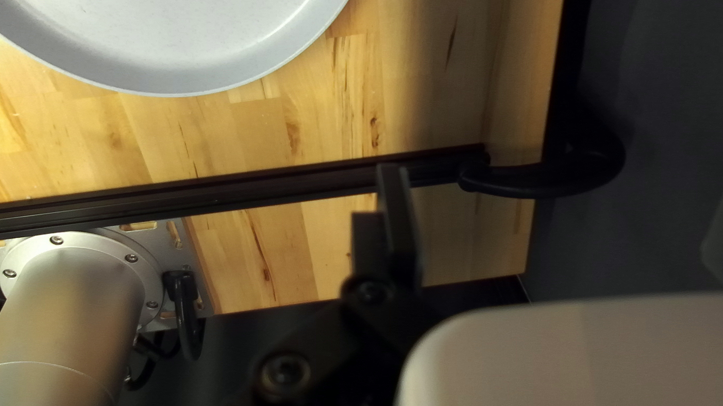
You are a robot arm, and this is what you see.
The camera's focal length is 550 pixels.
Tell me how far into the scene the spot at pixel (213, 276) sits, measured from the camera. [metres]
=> 0.470m.
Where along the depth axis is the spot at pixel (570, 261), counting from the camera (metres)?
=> 0.561m.
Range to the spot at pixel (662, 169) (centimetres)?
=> 41.4cm.
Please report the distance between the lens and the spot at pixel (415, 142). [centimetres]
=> 40.9cm.
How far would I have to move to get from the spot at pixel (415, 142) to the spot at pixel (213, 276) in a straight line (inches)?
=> 8.3in.
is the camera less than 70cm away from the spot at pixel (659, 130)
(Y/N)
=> Y.
